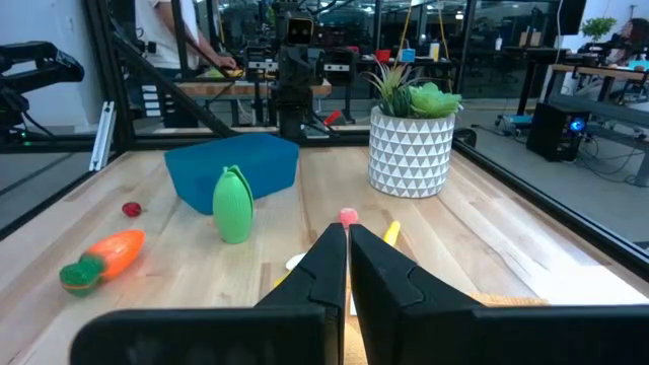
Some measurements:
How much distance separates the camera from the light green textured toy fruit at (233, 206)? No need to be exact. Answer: approx. 38 cm
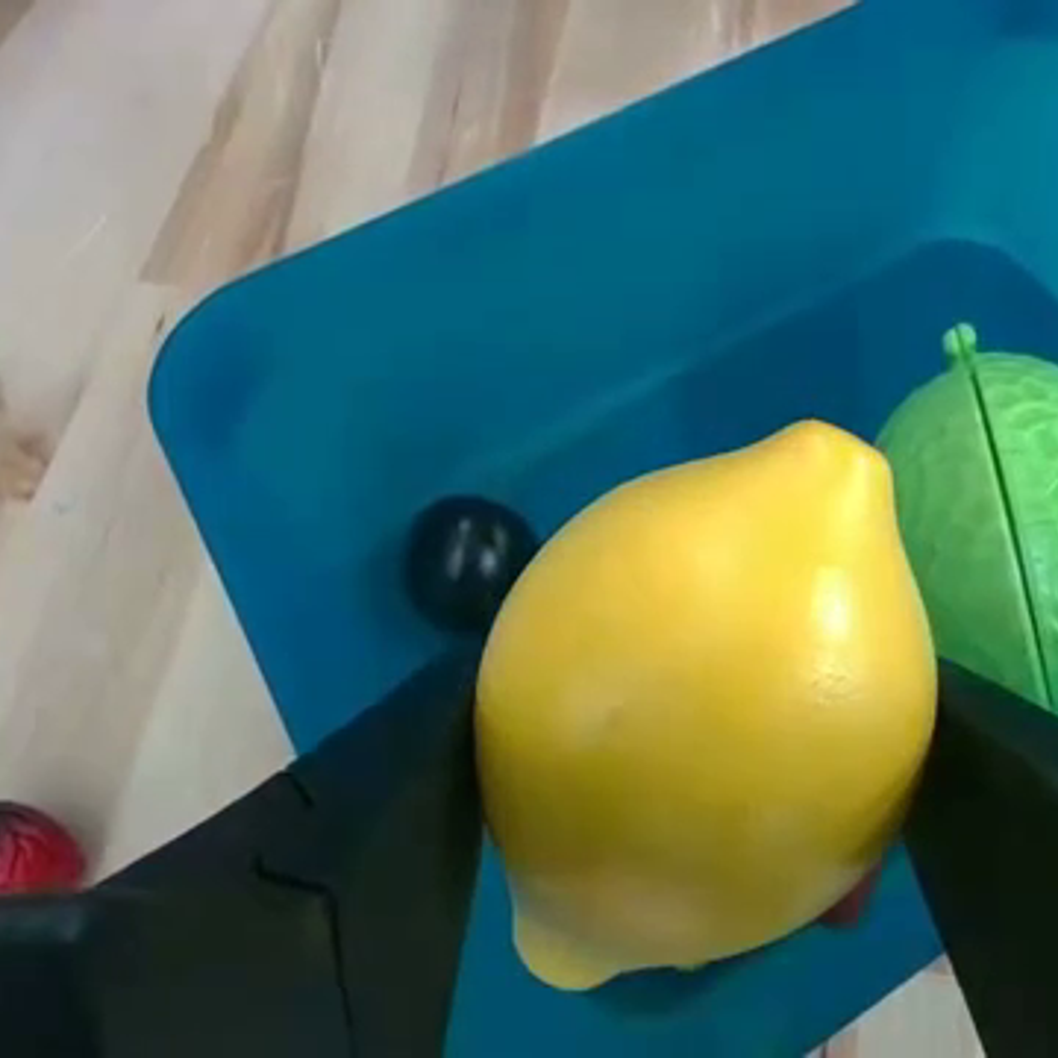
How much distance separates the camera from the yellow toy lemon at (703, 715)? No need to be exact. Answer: approx. 8 cm
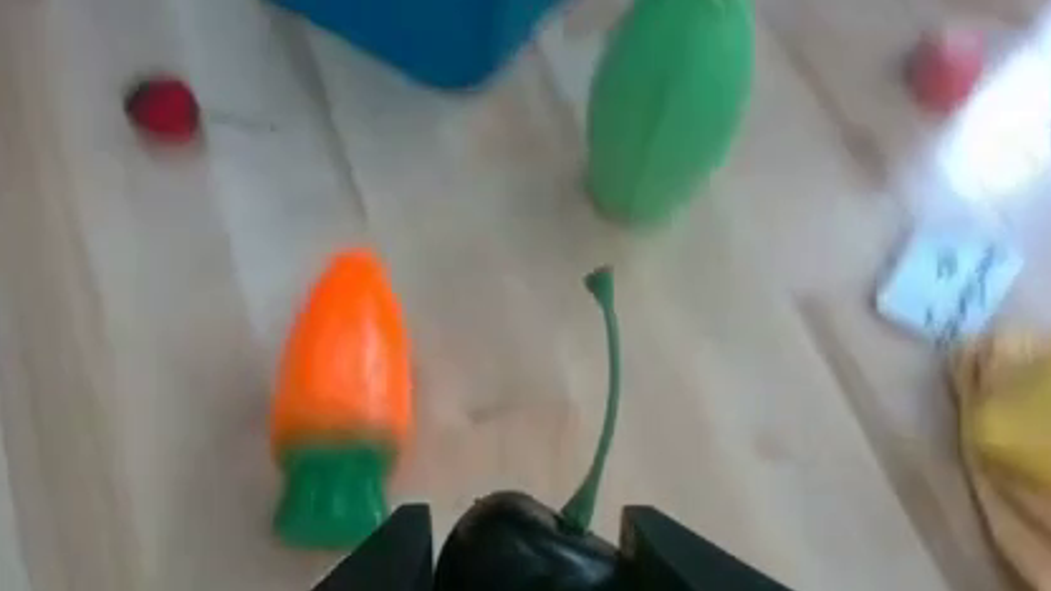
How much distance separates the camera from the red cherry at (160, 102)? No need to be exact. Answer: approx. 27 cm
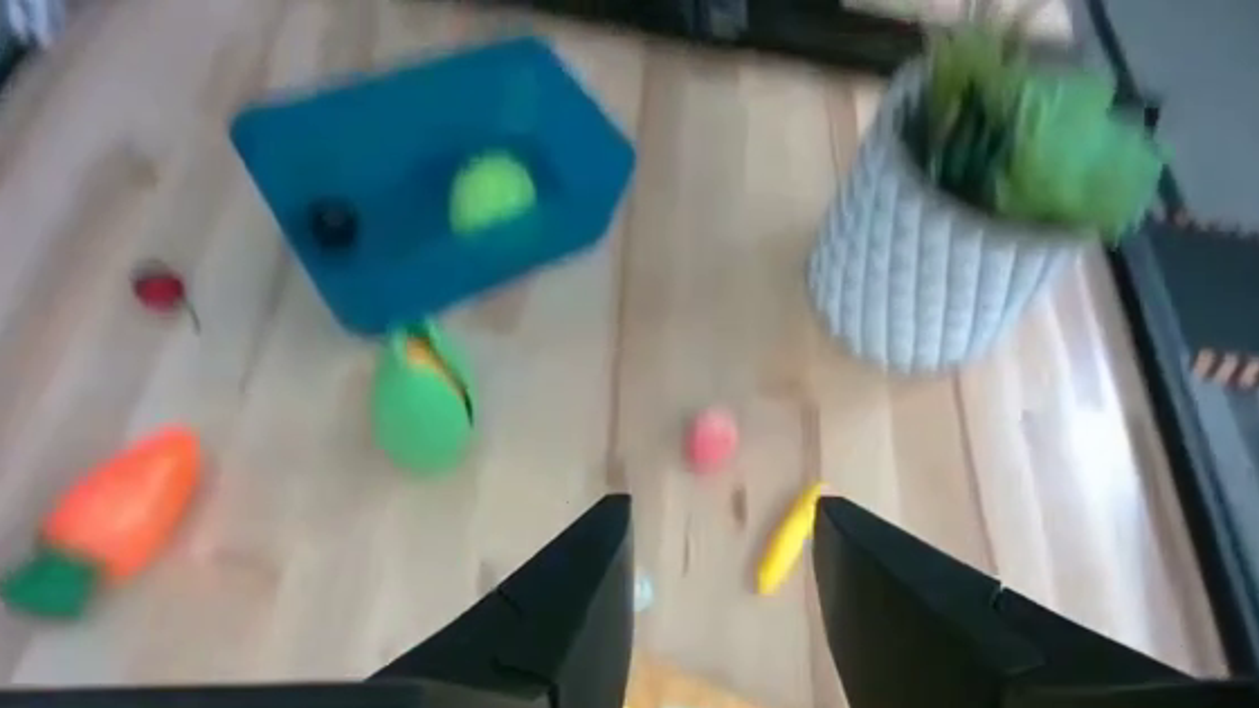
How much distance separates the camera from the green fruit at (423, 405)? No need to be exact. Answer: approx. 31 cm
